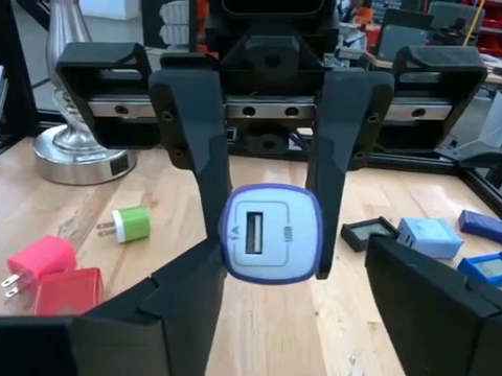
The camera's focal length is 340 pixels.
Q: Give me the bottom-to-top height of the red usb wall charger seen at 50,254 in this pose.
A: 35 mm
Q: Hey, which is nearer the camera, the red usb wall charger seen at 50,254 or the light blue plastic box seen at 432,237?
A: the red usb wall charger
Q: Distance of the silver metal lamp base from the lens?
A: 406 mm
